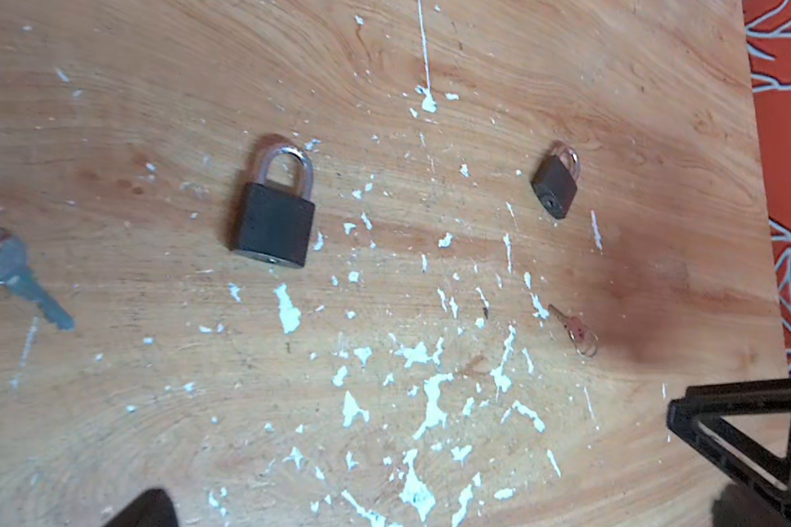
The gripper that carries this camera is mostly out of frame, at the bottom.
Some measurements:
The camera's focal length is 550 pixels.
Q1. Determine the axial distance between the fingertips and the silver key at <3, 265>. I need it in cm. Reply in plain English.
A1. Only counting the approach direction, the silver key at <3, 265> is forward of the fingertip plane by 9.6 centimeters.

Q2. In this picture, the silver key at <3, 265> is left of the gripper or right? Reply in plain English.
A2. With respect to the fingers, the silver key at <3, 265> is located on the left.

